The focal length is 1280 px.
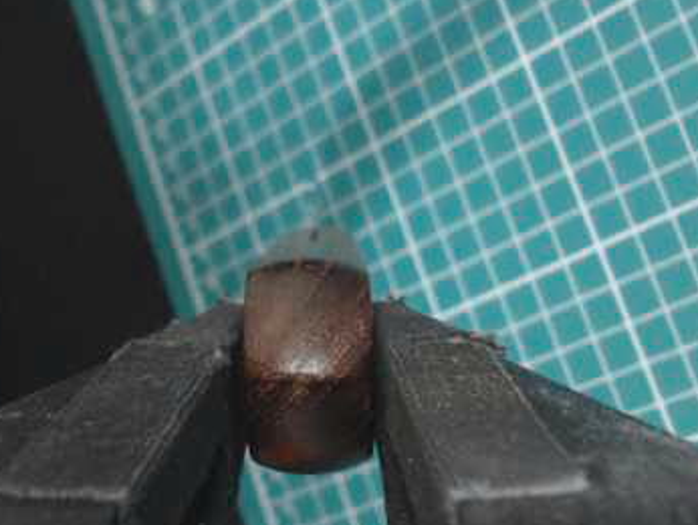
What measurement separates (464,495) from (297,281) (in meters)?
0.07

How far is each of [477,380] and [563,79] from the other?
0.689 feet

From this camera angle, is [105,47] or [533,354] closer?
[533,354]

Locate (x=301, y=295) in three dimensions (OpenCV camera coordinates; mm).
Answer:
(-5, 4, 147)

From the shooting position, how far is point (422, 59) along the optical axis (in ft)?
1.11

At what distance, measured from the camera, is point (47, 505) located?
3.29 inches

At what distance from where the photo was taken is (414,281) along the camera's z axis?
34.1cm

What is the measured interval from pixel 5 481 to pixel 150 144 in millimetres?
317

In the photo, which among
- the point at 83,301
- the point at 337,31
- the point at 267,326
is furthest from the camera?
the point at 83,301

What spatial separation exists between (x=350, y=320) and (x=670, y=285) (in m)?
0.17

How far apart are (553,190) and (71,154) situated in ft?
0.59

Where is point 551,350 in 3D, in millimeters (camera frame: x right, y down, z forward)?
(50, 22, 317)

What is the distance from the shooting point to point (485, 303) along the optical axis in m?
0.33

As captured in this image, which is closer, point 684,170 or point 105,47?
point 684,170

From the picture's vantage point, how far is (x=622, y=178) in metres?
0.30

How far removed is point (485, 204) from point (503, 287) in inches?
0.85

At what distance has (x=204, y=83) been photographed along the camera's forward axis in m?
0.39

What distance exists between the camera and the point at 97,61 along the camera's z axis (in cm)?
41.3

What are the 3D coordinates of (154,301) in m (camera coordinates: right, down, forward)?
(-0.061, 0.012, 0.401)

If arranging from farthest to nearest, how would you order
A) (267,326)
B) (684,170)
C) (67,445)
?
1. (684,170)
2. (267,326)
3. (67,445)

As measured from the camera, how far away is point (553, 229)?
31.6 cm

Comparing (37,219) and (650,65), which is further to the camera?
(37,219)

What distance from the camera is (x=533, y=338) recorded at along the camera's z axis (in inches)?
12.60
